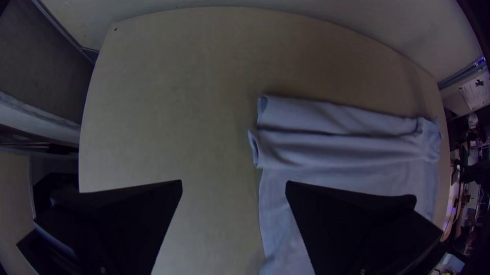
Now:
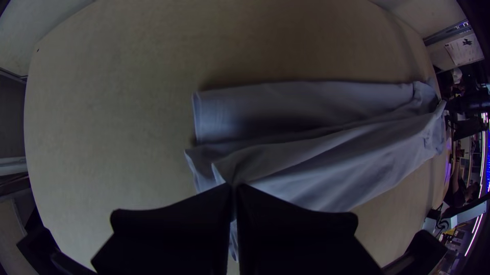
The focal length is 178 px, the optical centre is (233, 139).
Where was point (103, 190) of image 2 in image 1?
[162, 154]
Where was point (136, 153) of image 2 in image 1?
[201, 131]
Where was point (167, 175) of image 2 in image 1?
[222, 151]
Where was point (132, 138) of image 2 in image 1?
[200, 120]
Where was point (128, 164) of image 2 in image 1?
[192, 137]
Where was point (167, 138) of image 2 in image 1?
[227, 125]
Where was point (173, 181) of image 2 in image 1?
[225, 156]
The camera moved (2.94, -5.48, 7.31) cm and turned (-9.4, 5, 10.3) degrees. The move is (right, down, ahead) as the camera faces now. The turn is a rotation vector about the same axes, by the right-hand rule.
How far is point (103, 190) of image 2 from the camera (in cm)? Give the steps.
Same point in image 1: (162, 154)
Lens distortion: too large to triangulate
Depth by eye ≈ 15.4 cm
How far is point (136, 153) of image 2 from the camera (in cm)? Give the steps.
Same point in image 1: (201, 131)
Lens distortion: too large to triangulate
Depth by eye ≈ 16.1 cm
